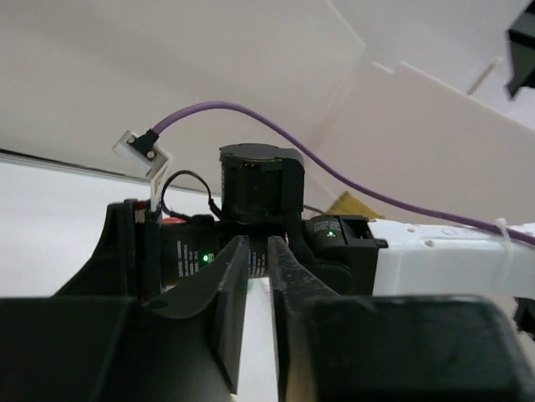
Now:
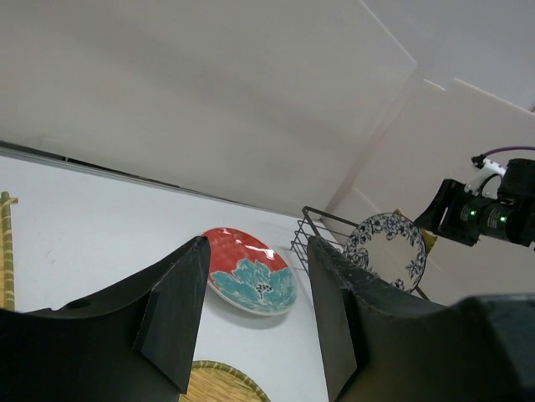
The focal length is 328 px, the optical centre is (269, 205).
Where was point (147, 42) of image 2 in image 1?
[77, 15]
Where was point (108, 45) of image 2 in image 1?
[29, 17]
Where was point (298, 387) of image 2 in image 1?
[257, 373]
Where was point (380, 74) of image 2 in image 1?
[331, 55]
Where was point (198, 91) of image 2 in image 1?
[141, 72]
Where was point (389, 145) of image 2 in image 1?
[340, 127]
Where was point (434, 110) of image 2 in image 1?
[382, 93]
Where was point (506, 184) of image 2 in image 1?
moved
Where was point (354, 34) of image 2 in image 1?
[304, 14]
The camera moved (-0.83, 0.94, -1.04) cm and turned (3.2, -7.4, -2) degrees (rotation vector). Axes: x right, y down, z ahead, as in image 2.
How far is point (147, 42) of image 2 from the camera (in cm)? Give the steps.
Same point in image 1: (77, 15)
Lens distortion: small
Corrected for the turn = (77, 15) rotated by (-3.2, 7.4, 2) degrees = (140, 44)
Parallax in x = 140 − 147 = -7 px, too small to triangulate
Depth ≈ 57.2 cm
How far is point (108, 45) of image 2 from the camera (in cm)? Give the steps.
Same point in image 1: (29, 17)
Lens distortion: small
Corrected for the turn = (29, 17) rotated by (-3.2, 7.4, 2) degrees = (100, 47)
Parallax in x = 100 − 108 = -8 px, too small to triangulate
Depth ≈ 54.9 cm
